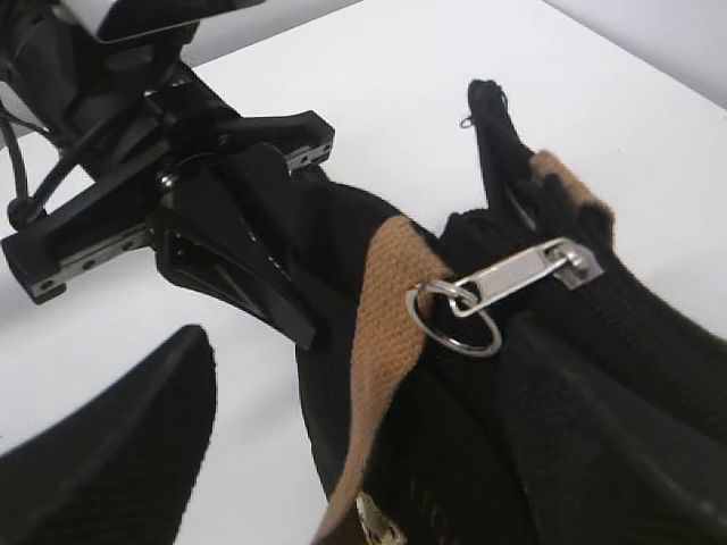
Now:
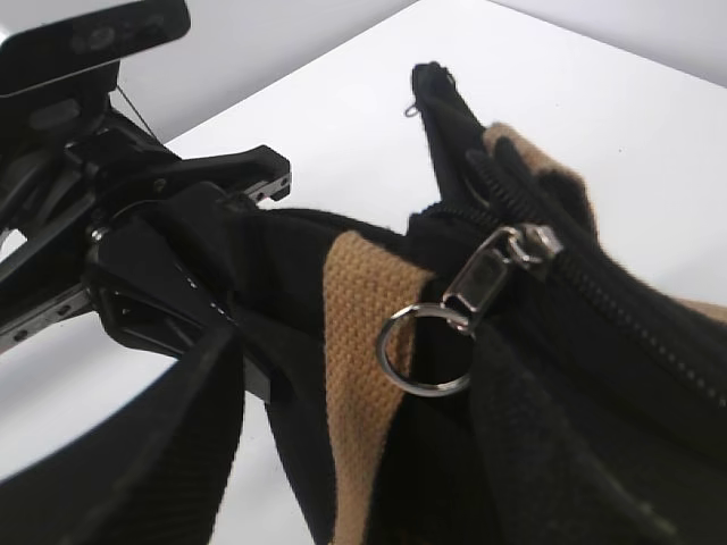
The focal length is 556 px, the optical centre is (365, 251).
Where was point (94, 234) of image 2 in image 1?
[164, 180]
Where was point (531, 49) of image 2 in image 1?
[548, 49]
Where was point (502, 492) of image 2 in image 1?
on the gripper
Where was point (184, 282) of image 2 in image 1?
[246, 235]
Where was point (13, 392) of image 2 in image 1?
[16, 305]
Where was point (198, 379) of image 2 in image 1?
on the gripper
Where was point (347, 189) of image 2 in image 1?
[356, 157]
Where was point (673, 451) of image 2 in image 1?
on the gripper
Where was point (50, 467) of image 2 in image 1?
on the gripper
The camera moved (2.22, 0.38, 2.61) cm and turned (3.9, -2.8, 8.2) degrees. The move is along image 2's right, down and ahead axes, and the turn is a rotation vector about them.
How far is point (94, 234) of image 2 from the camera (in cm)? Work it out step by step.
Same point in image 1: (164, 180)
Lens distortion: small
Without the rotation = (164, 180) rotated by (-3.9, 2.8, -8.2) degrees = (190, 246)
Shift in x = 190 - 94 = 96 px
Pixels from centre = 190 - 365 = -175 px
Depth = (focal length * move right - pixels from centre * move ahead) / shift = (556 * 2.22 - (-175) * 2.61) / 96 = (1234.32 - (-456.75)) / 96 = 1691.07 / 96 = 17.6 cm
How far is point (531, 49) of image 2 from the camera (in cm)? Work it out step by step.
Same point in image 1: (548, 49)
Lens distortion: small
Without the rotation = (548, 49) rotated by (-3.9, 2.8, -8.2) degrees = (546, 62)
Shift in x = 546 - 531 = 15 px
Pixels from centre = 546 - 365 = 181 px
Depth = (focal length * move right - pixels from centre * move ahead) / shift = (556 * 2.22 - 181 * 2.61) / 15 = (1234.32 - 472.41) / 15 = 761.91 / 15 = 50.8 cm
